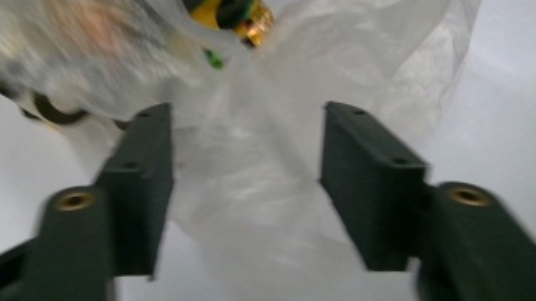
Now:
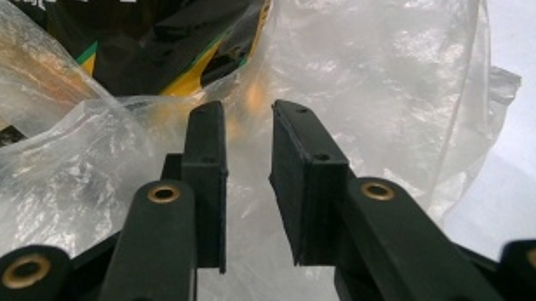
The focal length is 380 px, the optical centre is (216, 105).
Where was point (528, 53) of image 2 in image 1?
[508, 6]
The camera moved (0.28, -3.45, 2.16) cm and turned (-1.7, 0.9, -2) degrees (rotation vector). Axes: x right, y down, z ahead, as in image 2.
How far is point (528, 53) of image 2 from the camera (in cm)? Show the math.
Match in image 1: (508, 6)
Lens distortion: small
Without the rotation = (508, 6) rotated by (1.7, -0.9, 2) degrees = (504, 5)
Disparity in y = 5 - 53 = -48 px
Pixels from centre = 5 - 105 = -100 px
Depth = (focal length × move down - pixels from centre × move ahead) / disparity = (380 × (-3.45) - (-100) × 2.16) / (-48) = (-1311 - (-216)) / (-48) = -1095 / (-48) = 22.8 cm
